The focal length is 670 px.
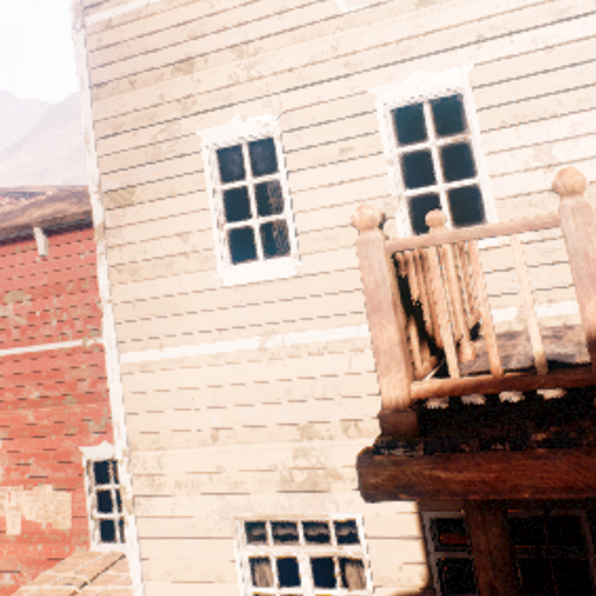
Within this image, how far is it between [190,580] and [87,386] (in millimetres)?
4848

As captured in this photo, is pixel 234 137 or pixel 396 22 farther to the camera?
pixel 234 137

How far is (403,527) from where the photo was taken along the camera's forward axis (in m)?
6.88

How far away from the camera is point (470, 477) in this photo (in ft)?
10.7

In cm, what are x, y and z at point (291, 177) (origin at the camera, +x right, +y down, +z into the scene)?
(-7, -127, 691)

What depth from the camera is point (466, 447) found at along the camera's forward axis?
3.22 m

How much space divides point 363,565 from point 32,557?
7.46 m

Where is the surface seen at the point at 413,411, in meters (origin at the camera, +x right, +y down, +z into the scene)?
(0.56, 0.51, 3.43)

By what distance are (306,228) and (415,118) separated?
36.3ft

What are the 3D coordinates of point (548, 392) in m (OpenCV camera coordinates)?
(1.34, 0.47, 3.81)

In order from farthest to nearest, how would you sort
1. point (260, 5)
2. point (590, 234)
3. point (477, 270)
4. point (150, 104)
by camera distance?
point (150, 104) → point (260, 5) → point (477, 270) → point (590, 234)

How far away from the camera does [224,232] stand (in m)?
7.31

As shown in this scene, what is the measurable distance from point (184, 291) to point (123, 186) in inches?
56.5

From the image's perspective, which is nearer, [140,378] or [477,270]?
[477,270]

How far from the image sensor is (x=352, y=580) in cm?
731

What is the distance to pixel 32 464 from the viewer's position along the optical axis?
12.4 meters

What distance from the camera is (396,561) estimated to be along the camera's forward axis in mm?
6930

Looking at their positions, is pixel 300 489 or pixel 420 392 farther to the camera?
pixel 300 489

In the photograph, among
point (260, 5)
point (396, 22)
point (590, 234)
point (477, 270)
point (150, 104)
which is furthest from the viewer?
point (150, 104)

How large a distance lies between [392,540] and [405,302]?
12.2 feet

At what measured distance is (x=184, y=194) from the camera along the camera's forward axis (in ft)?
24.3

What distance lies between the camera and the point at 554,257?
6.05 meters

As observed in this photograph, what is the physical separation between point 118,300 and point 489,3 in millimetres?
5106
